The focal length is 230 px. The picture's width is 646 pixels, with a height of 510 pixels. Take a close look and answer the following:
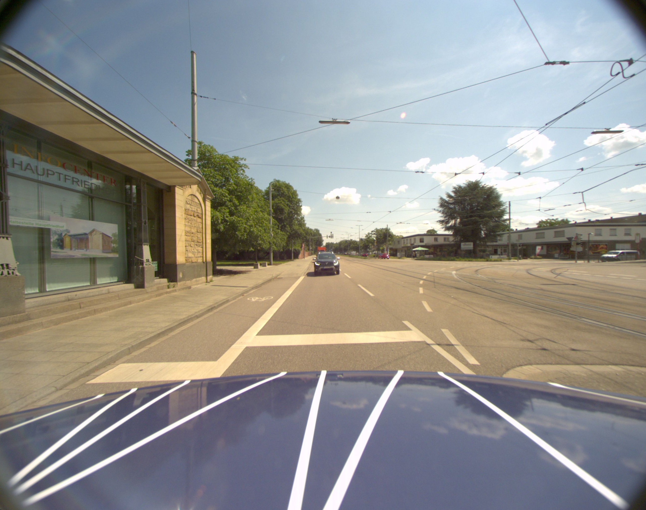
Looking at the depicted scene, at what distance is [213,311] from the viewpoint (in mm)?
6632

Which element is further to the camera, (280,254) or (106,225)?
(280,254)

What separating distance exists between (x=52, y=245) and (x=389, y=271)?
59.6 feet

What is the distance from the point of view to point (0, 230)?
415cm

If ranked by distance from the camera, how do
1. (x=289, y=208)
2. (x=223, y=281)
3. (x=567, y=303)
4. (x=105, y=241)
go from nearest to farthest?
(x=105, y=241) → (x=567, y=303) → (x=223, y=281) → (x=289, y=208)

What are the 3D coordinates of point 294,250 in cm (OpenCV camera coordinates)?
(-608, -148, 4670)

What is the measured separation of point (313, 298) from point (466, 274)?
13622 mm

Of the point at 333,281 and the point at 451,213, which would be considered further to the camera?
the point at 451,213

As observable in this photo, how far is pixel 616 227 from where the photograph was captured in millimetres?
44942

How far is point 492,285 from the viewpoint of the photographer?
11234 millimetres

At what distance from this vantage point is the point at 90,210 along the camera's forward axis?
6.49 m

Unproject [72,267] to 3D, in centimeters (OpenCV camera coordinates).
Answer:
(-658, 27, 593)

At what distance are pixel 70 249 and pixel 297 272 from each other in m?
14.4

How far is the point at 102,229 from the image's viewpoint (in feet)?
21.5

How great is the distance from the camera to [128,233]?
747cm

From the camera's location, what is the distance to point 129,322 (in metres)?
5.45

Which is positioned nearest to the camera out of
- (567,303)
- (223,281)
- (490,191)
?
(567,303)

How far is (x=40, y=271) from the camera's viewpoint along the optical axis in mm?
5281

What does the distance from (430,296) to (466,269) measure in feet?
51.8

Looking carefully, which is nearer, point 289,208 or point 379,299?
point 379,299

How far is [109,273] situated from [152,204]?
315 cm

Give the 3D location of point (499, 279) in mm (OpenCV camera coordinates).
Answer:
(10525, 1291, 13627)

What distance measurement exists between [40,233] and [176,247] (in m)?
3.94
